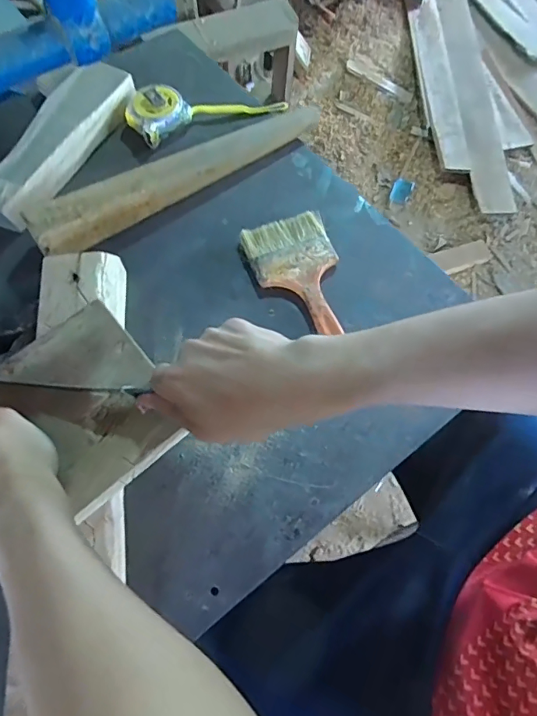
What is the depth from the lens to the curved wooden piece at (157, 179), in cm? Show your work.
Opposite edges: (28, 230), (316, 122)
Real size across the view ≈ 35.0 cm
Size in pixels = √((316 - 28)² + (230 - 122)²) = 308 px
Focal length ≈ 470 px
Depth = focal length × real size / size in pixels = 470 × 35.0 / 308 = 53.4 cm
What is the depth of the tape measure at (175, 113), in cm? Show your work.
Opposite edges: (145, 143), (287, 103)
Real size across the view ≈ 18.4 cm
Size in pixels = √((287 - 145)² + (143 - 103)²) = 148 px
Depth = focal length × real size / size in pixels = 470 × 18.4 / 148 = 58.4 cm
